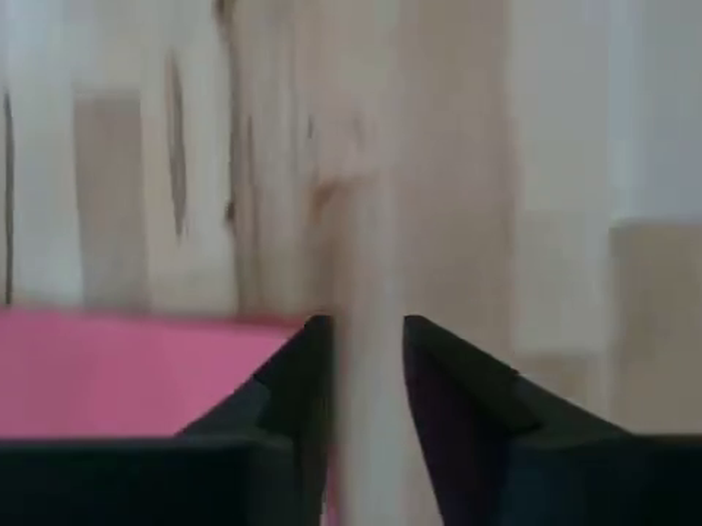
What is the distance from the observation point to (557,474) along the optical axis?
0.051 meters

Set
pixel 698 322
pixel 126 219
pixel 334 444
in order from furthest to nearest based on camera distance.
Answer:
pixel 126 219, pixel 334 444, pixel 698 322

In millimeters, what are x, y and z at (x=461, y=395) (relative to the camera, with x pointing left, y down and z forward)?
(-17, 20, 74)

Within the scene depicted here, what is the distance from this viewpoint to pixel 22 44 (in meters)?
0.258

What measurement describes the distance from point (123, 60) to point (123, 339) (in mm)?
149

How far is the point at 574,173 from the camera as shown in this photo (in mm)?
199

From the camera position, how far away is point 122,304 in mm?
248

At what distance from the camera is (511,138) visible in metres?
0.204

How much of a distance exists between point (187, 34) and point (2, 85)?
4.83 inches

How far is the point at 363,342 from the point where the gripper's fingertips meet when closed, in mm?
112

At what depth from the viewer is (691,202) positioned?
0.190m

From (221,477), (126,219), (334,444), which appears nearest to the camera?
(221,477)

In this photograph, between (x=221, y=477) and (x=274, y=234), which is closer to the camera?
(x=221, y=477)

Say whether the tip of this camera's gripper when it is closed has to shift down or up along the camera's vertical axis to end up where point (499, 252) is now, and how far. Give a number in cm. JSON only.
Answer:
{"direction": "up", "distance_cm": 2.3}

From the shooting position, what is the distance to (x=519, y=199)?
204mm

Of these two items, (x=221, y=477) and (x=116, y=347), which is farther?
(x=116, y=347)

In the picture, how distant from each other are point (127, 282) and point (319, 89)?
0.464ft

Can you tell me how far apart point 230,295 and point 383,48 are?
13.7 centimetres

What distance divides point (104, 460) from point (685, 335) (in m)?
0.219

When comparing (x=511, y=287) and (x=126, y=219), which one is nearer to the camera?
(x=511, y=287)

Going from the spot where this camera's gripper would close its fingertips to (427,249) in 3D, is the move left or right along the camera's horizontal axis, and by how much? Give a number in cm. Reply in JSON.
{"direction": "right", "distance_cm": 2.9}

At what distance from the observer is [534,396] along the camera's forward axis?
0.233 ft

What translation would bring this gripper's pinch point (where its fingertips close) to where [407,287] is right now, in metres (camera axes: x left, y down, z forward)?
(-0.020, -0.008, 0.106)

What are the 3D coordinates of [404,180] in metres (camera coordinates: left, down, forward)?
(-0.024, -0.037, 0.214)

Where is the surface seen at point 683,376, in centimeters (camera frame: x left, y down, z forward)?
(-13.1, 4.5, 19.2)

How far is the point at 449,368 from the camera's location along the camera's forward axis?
0.079 metres

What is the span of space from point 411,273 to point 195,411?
0.129 meters
